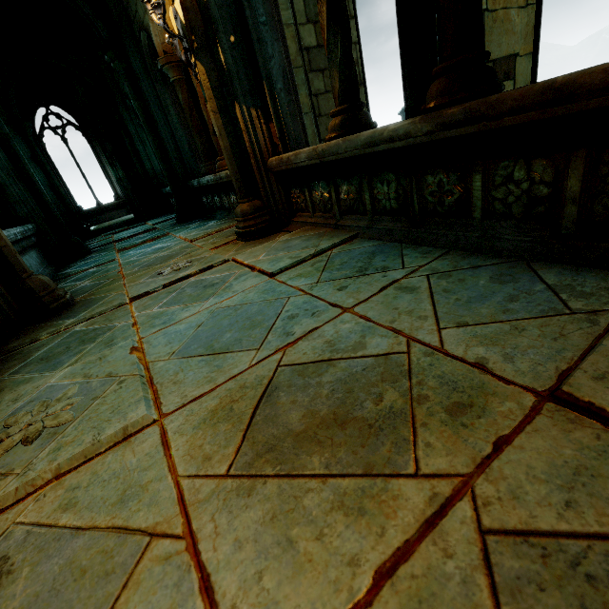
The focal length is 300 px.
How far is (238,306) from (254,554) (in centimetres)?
146

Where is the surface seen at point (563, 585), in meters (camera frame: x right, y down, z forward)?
(0.47, 0.51, 0.56)

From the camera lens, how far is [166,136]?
634cm

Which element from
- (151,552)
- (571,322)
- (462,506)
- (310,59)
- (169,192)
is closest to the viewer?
(462,506)

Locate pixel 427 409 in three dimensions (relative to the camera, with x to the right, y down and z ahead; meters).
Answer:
(0.39, 0.33, 0.96)

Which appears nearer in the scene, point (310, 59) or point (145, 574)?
point (145, 574)

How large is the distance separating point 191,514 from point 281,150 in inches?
128

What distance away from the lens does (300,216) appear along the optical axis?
3559 mm

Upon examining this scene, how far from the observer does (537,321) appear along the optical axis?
46.6 inches

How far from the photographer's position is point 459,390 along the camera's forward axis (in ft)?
3.25

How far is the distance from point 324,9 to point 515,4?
16.4ft

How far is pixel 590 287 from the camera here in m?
1.28

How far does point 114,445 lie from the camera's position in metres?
1.17

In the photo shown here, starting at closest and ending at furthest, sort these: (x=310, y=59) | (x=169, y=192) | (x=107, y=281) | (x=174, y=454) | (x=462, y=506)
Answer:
1. (x=462, y=506)
2. (x=174, y=454)
3. (x=107, y=281)
4. (x=310, y=59)
5. (x=169, y=192)

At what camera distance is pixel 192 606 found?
2.19 feet

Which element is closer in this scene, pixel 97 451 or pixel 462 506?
pixel 462 506

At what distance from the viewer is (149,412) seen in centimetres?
125

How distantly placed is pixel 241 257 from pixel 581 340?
8.35 ft

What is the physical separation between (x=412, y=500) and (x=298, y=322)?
1.03m

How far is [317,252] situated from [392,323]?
1.27m

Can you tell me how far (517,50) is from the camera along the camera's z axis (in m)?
5.18

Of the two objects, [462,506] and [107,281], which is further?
[107,281]

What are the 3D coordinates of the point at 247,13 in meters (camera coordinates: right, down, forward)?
(-0.51, -2.60, 2.72)
